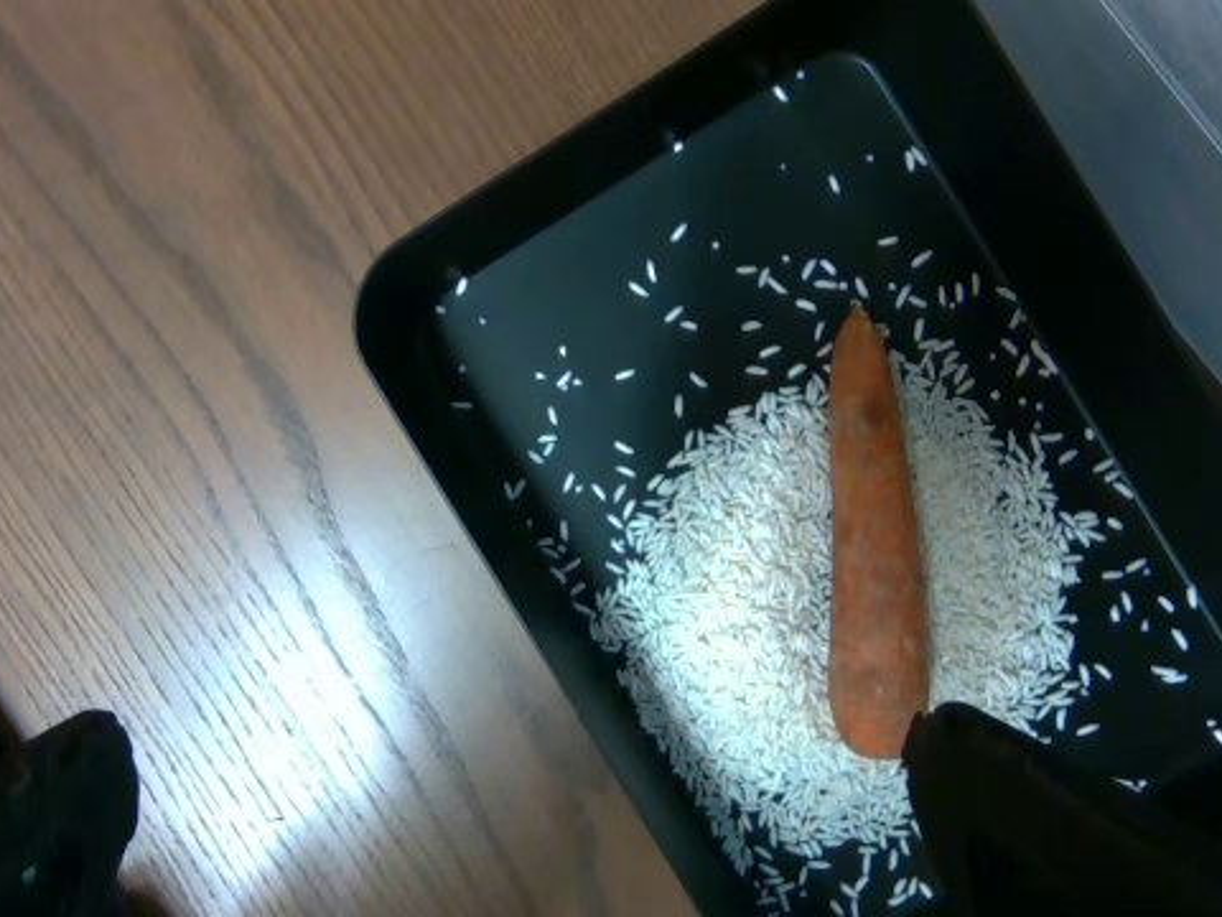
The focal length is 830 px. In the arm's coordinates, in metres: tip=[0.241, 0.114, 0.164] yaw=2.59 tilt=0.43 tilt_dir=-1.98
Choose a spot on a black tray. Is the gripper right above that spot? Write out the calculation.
Black tray: pixel (907, 80)
Spot straight below the gripper: (547, 549)
Gap right in the image ≈ 0.104 m
Gap up in the image ≈ 0.142 m
Image right, in the arm's axes = (cos(yaw), sin(yaw)) = (cos(2.59), sin(2.59)) = (-0.852, 0.524)
Image up, in the arm's axes = (-sin(yaw), cos(yaw)) = (-0.524, -0.852)
Move = gap right · image right + gap up · image up = 0.104 · (-0.852, 0.524) + 0.142 · (-0.524, -0.852) = (-0.163, -0.066) m
Target = tip + move = (0.241, 0.114) + (-0.163, -0.066) = (0.078, 0.048) m
Length of the move = √((-0.163)² + (-0.066)²) = 0.176 m
Lined up (within 0.02 m)? 0.176 ≥ 0.02, so no
